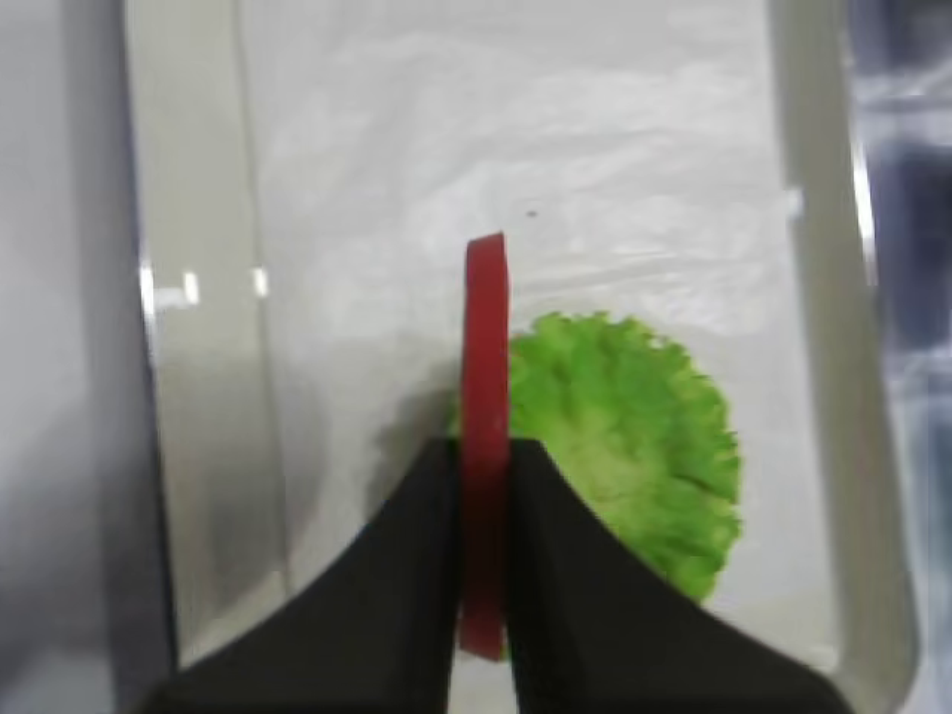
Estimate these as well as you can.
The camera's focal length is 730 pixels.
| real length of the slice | 69 mm |
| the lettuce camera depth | 248 mm |
